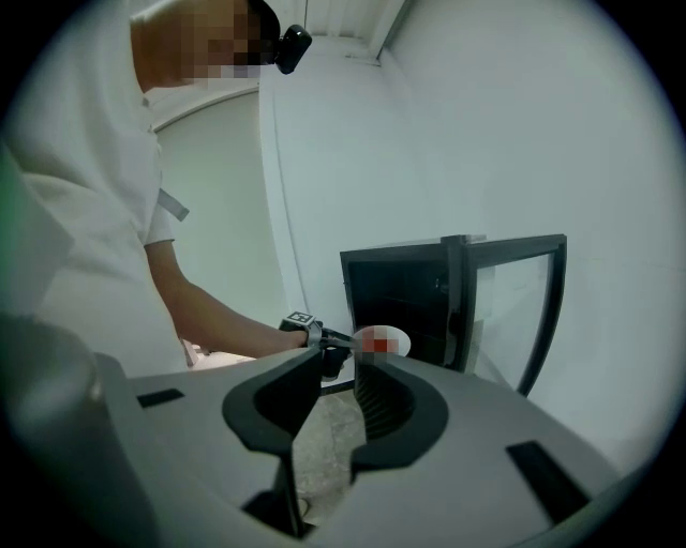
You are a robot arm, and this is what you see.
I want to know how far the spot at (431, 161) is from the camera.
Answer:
approx. 893 millimeters
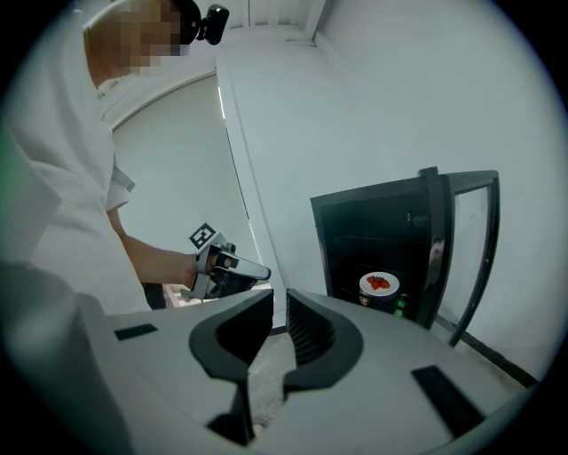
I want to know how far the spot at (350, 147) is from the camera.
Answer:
approx. 828 millimeters
